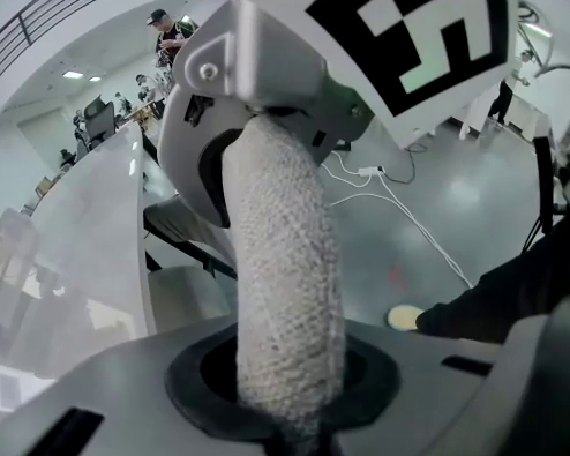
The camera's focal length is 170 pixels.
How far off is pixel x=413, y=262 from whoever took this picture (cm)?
83.3 centimeters
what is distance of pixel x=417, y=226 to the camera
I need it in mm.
941 millimeters
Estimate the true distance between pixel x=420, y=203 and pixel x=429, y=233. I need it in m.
0.239 meters
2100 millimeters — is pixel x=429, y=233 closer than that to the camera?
Yes
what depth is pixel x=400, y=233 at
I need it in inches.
36.9 inches
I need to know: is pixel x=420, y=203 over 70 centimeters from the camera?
Yes
